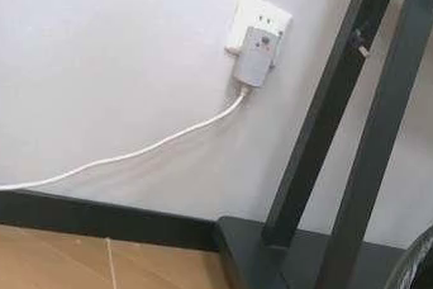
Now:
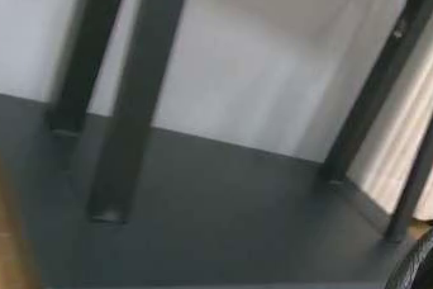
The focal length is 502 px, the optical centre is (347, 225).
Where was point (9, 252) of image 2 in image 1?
out of view
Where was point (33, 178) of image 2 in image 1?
[265, 288]
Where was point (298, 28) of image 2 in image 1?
out of view
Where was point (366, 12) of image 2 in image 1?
out of view
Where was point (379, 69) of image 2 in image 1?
out of view
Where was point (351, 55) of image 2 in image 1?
out of view
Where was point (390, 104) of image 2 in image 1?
out of view
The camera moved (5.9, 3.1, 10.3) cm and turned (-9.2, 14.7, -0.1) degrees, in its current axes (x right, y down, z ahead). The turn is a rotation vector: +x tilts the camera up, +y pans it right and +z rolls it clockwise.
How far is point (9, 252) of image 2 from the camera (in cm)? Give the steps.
Same point in image 1: out of view, so can't triangulate
Depth: about 56.6 cm
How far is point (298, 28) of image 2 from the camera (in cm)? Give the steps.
Same point in image 1: out of view, so can't triangulate
Depth: about 95.3 cm
